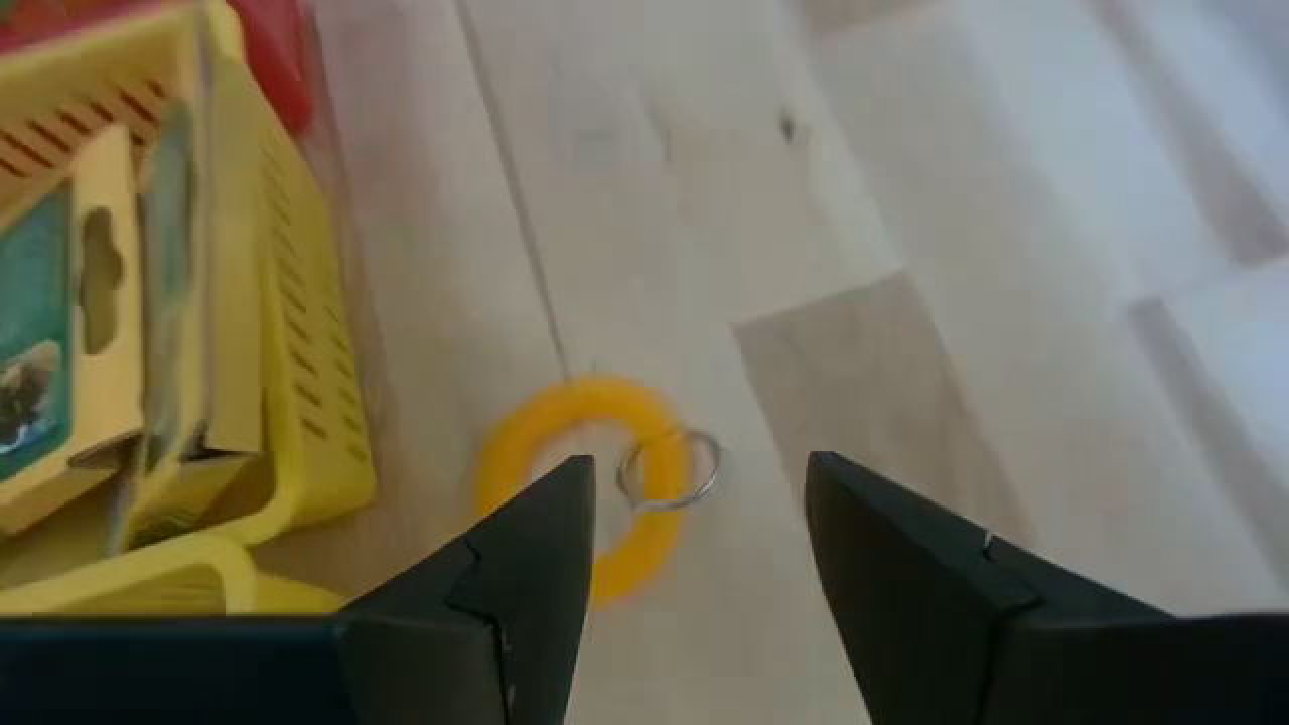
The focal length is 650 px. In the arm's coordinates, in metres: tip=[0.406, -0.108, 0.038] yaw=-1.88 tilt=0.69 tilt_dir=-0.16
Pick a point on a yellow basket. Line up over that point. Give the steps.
Yellow basket: at (95, 79)
Where the gripper would land: (718, 513)
Error right in the picture ≈ -0.126 m
Error up in the picture ≈ 0.086 m
Picture right, in the arm's axes = (cos(yaw), sin(yaw)) = (cos(-1.88), sin(-1.88)) = (-0.304, -0.953)
Picture up, in the arm's axes = (-sin(yaw), cos(yaw)) = (0.953, -0.304)
Move = error right × picture right + error up × picture up = -0.126 × (-0.304, -0.953) + 0.086 × (0.953, -0.304) = (0.120, 0.094) m
Goal = tip + move = (0.406, -0.108) + (0.120, 0.094) = (0.526, -0.014) m
Distance to move = √(0.120² + 0.094²) = 0.152 m
Already lined up (within 0.02 m)? 0.152 ≥ 0.02, so no
